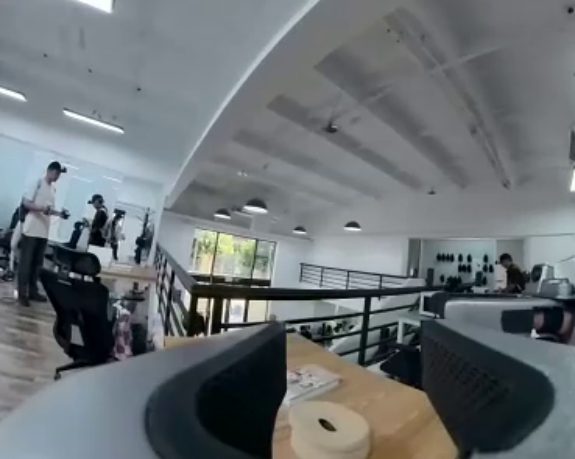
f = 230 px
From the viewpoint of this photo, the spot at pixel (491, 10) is 3 ft away.
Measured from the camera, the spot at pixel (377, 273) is 21 ft away.
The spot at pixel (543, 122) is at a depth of 6 ft.
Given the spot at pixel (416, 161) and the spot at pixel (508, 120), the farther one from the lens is the spot at pixel (416, 161).
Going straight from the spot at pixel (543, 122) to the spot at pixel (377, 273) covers 18 ft.
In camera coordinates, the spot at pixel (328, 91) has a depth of 10 ft.
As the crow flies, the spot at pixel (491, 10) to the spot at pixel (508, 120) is 6 ft.
